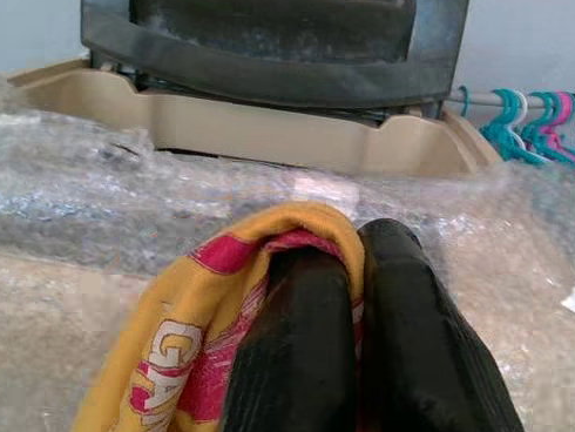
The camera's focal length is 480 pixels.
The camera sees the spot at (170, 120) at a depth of 59 centimetres.
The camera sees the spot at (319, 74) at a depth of 55 centimetres.
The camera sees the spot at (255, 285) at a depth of 8 centimetres.
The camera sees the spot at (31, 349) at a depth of 24 centimetres.
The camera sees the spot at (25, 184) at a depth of 25 centimetres.
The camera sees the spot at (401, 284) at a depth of 7 centimetres.
